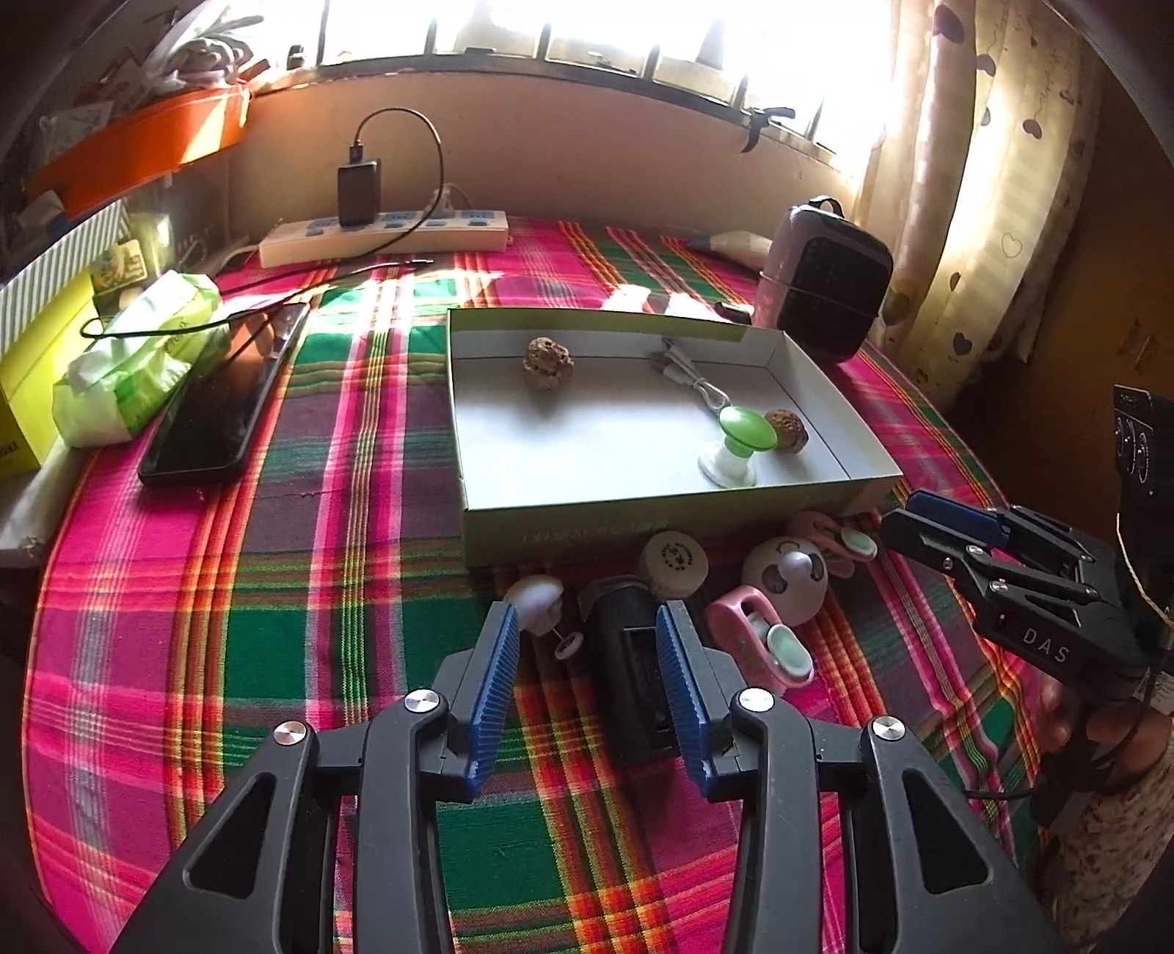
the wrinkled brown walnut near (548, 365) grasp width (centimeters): 2.6
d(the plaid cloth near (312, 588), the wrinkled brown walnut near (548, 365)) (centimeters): 15.7
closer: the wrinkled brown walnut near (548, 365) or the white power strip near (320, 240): wrinkled brown walnut
